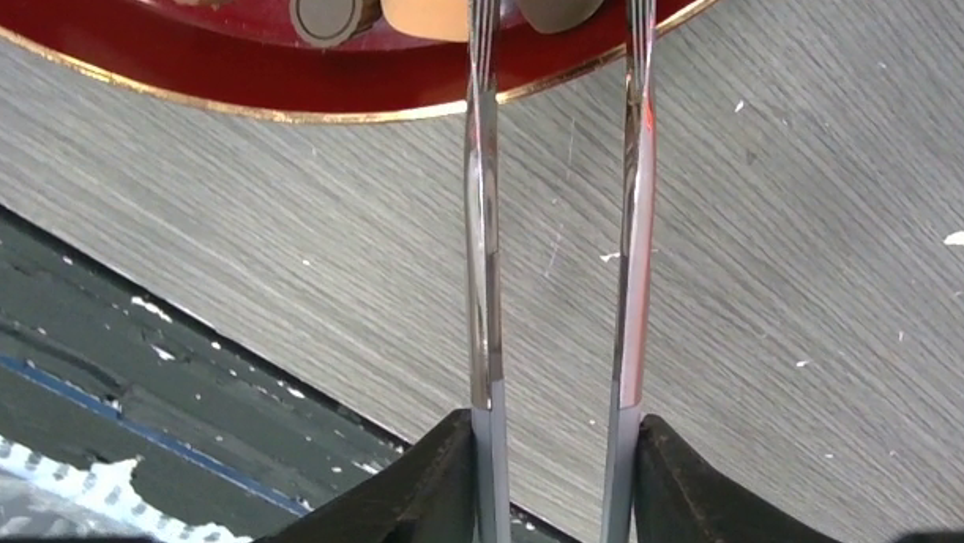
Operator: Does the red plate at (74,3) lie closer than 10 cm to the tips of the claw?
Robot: no
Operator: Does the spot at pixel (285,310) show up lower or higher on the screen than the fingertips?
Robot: higher
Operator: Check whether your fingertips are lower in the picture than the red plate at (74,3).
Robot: yes
